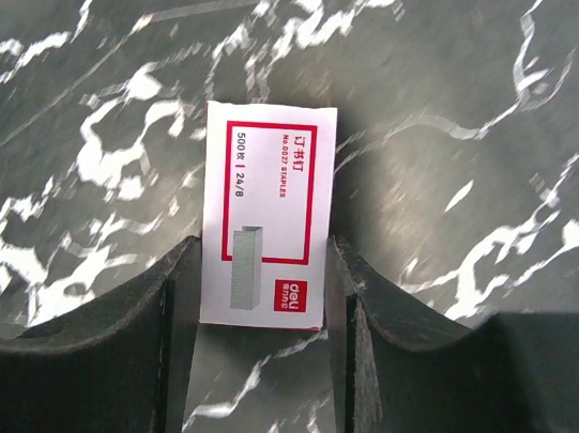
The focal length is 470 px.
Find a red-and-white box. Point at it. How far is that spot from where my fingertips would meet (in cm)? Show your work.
Where the fingertips would meet: at (263, 246), depth: about 14.9 cm
Red-and-white box: at (269, 157), depth: about 13.8 cm
Ahead = object depth - fingertip depth = 13.8 - 14.9 = -1.1 cm
Right of the fingertips: about 0.2 cm
Down from the fingertips: about -2.8 cm
Distance = sqrt(ahead^2 + right^2 + down^2) = sqrt((-1.1)^2 + 0.2^2 + (-2.8)^2) = 3.0 cm
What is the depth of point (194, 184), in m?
0.15
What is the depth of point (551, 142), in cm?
14.6
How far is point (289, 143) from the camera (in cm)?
13.7
